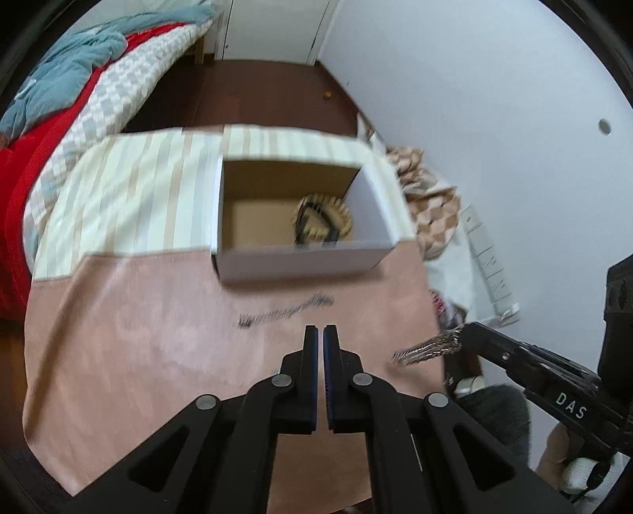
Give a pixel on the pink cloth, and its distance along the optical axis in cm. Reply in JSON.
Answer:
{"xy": [131, 348], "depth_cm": 18.2}

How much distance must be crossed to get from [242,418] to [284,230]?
254mm

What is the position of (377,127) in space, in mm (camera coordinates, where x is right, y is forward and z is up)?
(335, 1185, 803)

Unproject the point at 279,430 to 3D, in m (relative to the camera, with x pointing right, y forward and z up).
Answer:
(-0.012, 0.065, -0.052)

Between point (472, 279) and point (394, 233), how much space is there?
712 millimetres

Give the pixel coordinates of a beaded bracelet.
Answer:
(325, 218)

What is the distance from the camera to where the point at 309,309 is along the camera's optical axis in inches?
10.29

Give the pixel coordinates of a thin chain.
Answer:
(285,312)

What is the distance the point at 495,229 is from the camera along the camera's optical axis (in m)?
0.66

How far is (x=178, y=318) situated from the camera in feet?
0.70

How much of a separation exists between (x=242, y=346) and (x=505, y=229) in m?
0.82

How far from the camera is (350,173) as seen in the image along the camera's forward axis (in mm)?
296

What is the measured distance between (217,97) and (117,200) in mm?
1338

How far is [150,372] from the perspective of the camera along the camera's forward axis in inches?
7.12

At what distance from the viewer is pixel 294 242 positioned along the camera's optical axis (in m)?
0.28

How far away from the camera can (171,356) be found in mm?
195

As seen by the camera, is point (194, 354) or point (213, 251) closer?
point (213, 251)

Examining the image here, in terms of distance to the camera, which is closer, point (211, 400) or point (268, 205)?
point (211, 400)

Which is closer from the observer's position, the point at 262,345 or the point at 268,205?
the point at 262,345

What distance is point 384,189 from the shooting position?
383mm

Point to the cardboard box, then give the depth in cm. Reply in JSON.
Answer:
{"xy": [301, 261], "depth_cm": 23.3}
